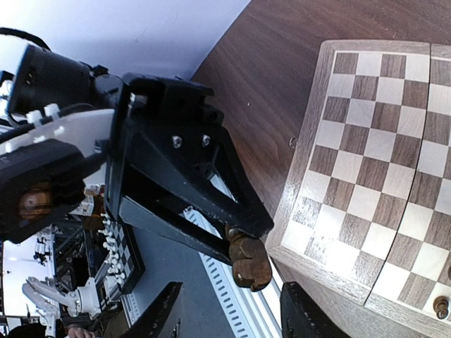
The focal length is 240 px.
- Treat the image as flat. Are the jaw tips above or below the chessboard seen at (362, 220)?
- Below
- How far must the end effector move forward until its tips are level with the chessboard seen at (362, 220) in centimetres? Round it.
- About 11 cm
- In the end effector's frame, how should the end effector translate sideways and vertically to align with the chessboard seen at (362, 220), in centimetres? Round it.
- Right by 13 cm, then down by 5 cm
